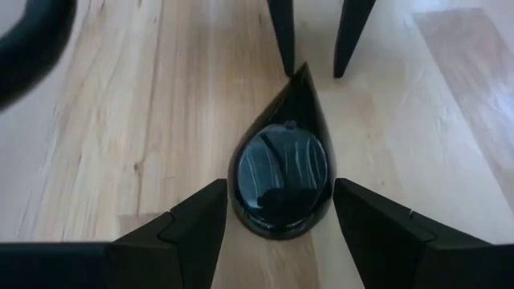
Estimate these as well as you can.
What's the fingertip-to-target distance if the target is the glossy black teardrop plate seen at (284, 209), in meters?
0.008 meters
